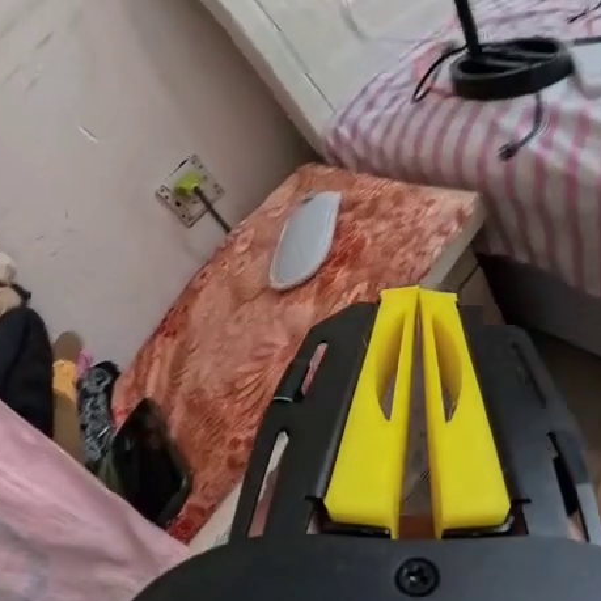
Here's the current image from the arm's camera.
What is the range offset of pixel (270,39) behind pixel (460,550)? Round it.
By about 64 cm.
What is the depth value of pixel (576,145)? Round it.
Close to 36 cm.
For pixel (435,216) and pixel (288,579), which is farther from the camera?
Pixel (435,216) is the more distant one.
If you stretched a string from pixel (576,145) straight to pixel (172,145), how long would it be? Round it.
About 85 cm.
